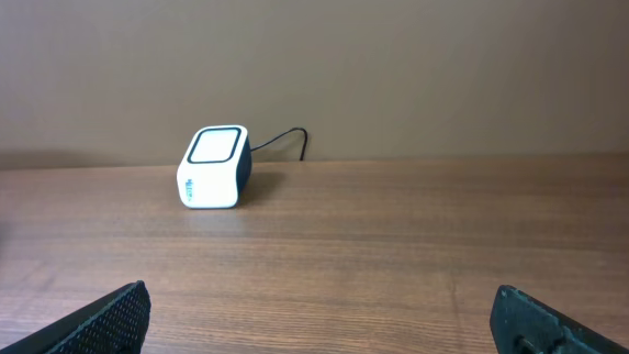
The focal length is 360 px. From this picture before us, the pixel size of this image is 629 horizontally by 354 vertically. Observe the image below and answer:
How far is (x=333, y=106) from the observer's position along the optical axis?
0.600 metres

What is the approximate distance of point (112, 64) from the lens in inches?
24.68

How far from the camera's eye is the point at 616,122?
541 millimetres

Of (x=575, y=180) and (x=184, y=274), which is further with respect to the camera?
(x=575, y=180)

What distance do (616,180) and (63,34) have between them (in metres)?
0.900

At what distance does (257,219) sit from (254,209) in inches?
1.15

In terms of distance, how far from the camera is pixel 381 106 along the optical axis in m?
0.587

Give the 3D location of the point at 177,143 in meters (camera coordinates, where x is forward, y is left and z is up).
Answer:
(0.681, 0.261, 0.064)

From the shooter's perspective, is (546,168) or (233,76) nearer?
(546,168)

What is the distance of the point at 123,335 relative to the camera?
8.4 centimetres

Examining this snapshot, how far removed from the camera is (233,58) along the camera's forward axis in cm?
58.9

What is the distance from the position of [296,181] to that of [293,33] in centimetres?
23.4

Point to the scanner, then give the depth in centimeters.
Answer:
[215, 168], 50.7 centimeters

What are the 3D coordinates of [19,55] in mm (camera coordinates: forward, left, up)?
(646, 537, 221)

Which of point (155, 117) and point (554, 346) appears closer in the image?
point (554, 346)

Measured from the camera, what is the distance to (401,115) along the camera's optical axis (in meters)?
0.590

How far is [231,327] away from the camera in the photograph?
1.077 feet

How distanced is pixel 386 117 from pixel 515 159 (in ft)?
0.717
